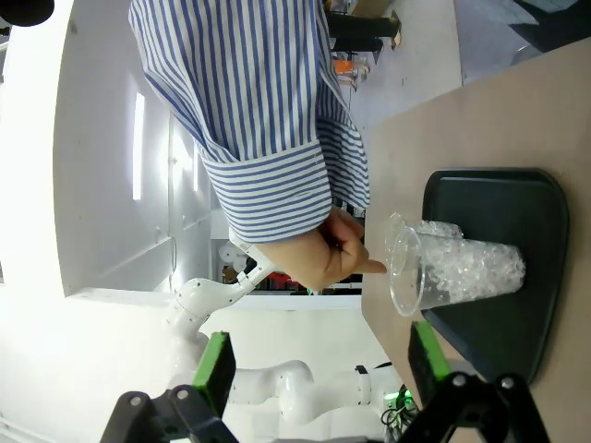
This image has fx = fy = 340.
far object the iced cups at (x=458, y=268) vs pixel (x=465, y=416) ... The iced cups at (x=458, y=268).
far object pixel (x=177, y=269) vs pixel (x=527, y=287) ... Pixel (x=177, y=269).
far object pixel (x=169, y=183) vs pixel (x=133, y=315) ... Pixel (x=169, y=183).
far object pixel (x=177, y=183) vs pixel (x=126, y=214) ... Pixel (x=177, y=183).
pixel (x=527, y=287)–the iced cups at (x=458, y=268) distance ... 0.1 metres.
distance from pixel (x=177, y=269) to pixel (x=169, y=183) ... 1.1 metres.
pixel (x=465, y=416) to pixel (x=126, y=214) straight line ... 3.0 metres.
